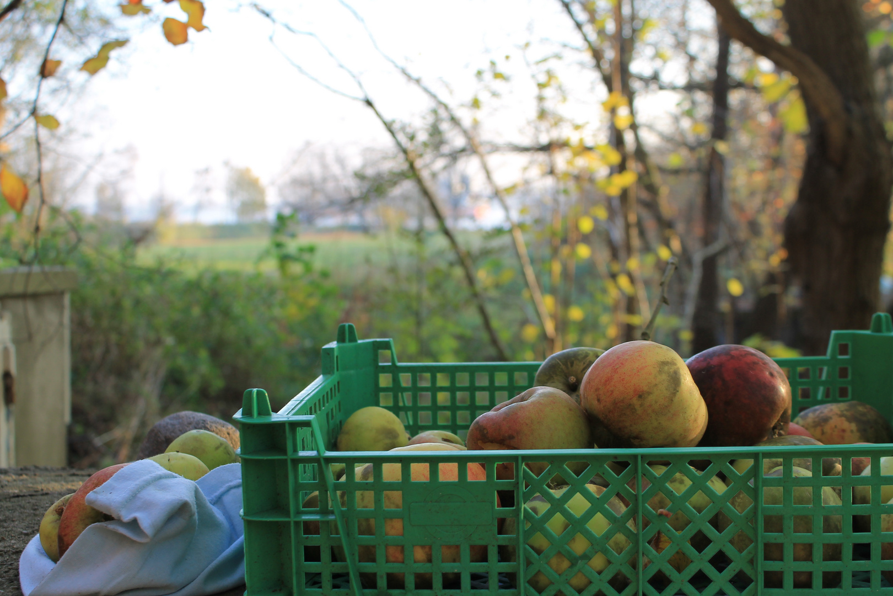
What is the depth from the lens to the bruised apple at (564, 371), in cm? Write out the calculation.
Edges: (602, 349), (576, 402)
Real size across the line of sight ≈ 17.2 cm
Size in pixels = √((602 - 576)² + (402 - 349)²) = 59 px
Focal length ≈ 670 px
Depth = focal length · real size / size in pixels = 670 · 17.2 / 59 = 195.3 cm
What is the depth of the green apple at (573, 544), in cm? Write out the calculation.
Edges: (524, 525), (634, 525)
Real size across the line of sight ≈ 21.7 cm
Size in pixels = 634 - 524 = 110 px
Depth = focal length · real size / size in pixels = 670 · 21.7 / 110 = 132.2 cm
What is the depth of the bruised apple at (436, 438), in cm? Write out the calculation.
Edges: (407, 443), (464, 446)
Real size across the line of sight ≈ 16.1 cm
Size in pixels = √((464 - 407)² + (446 - 443)²) = 57 px
Depth = focal length · real size / size in pixels = 670 · 16.1 / 57 = 189.2 cm
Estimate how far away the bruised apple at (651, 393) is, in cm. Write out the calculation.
Edges: (580, 398), (703, 399)
Real size across the line of sight ≈ 28.0 cm
Size in pixels = √((703 - 580)² + (399 - 398)²) = 123 px
Depth = focal length · real size / size in pixels = 670 · 28.0 / 123 = 152.5 cm
